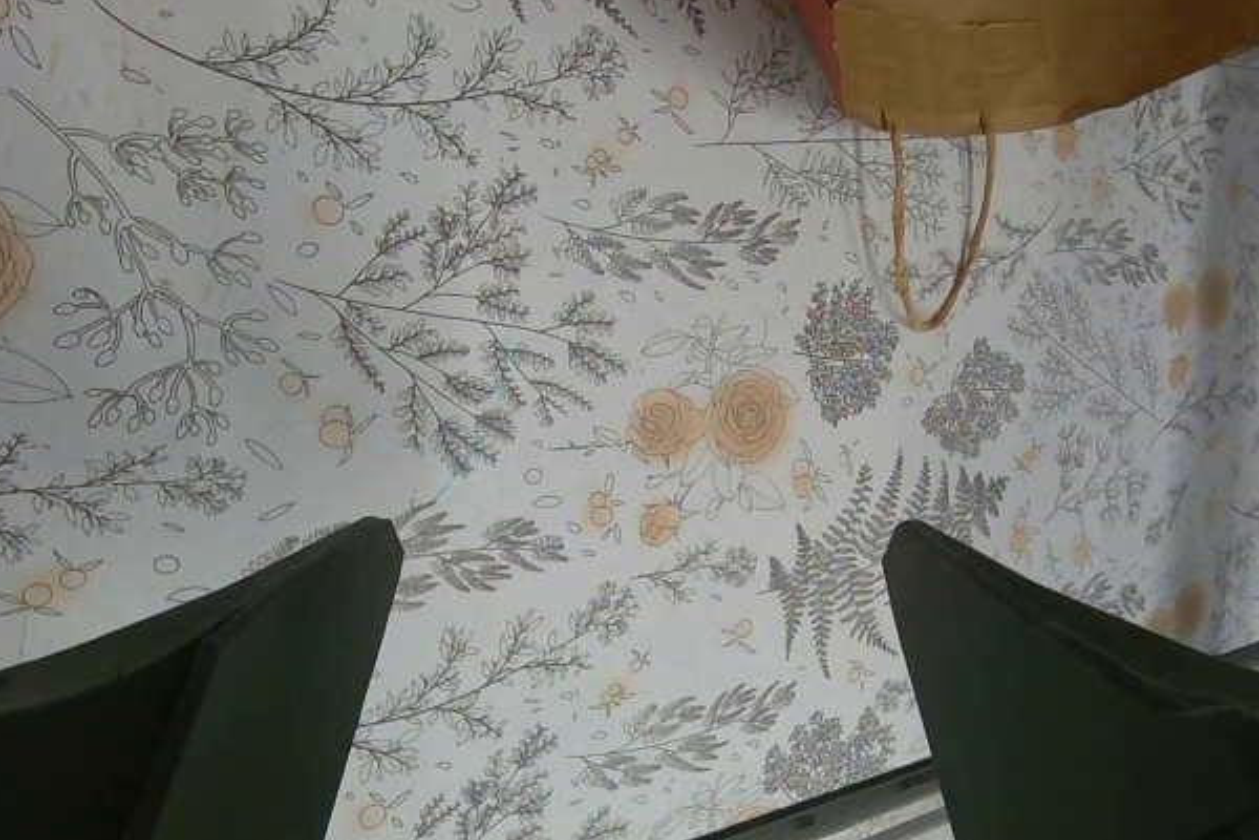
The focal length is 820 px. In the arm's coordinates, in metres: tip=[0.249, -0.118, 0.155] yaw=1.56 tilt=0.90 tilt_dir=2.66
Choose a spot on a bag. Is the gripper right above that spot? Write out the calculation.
Bag: at (955, 30)
Spot straight below the gripper: (428, 448)
Error right in the image ≈ 0.237 m
Error up in the image ≈ 0.178 m
Image right, in the arm's axes = (cos(yaw), sin(yaw)) = (cos(1.56), sin(1.56)) = (0.011, 1.000)
Image up, in the arm's axes = (-sin(yaw), cos(yaw)) = (-1.000, 0.011)
Move = error right × image right + error up × image up = 0.237 × (0.011, 1.000) + 0.178 × (-1.000, 0.011) = (-0.175, 0.239) m
Target = tip + move = (0.249, -0.118) + (-0.175, 0.239) = (0.074, 0.121) m
Length of the move = √((-0.175)² + 0.239²) = 0.296 m
Lined up (within 0.02 m)? 0.296 ≥ 0.02, so no
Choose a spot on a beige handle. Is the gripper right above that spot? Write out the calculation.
Beige handle: at (936, 320)
Spot straight below the gripper: (428, 448)
Error right in the image ≈ 0.239 m
Error up in the image ≈ 0.048 m
Image right, in the arm's axes = (cos(yaw), sin(yaw)) = (cos(1.56), sin(1.56)) = (0.011, 1.000)
Image up, in the arm's axes = (-sin(yaw), cos(yaw)) = (-1.000, 0.011)
Move = error right × image right + error up × image up = 0.239 × (0.011, 1.000) + 0.048 × (-1.000, 0.011) = (-0.045, 0.240) m
Target = tip + move = (0.249, -0.118) + (-0.045, 0.240) = (0.204, 0.122) m
Length of the move = √((-0.045)² + 0.240²) = 0.244 m
Lined up (within 0.02 m)? 0.244 ≥ 0.02, so no
